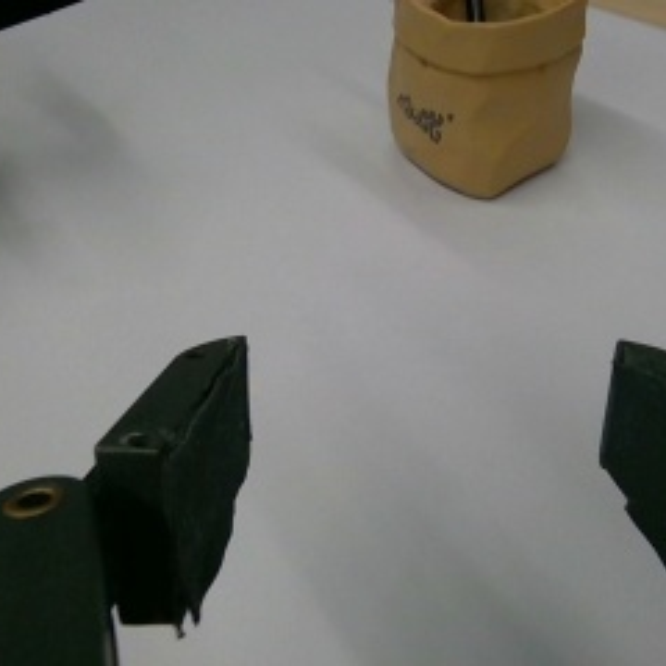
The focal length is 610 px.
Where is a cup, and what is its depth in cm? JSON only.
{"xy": [487, 90], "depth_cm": 22.9}
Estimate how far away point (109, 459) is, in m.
0.068
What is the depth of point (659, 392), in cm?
8.4
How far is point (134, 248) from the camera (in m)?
0.280
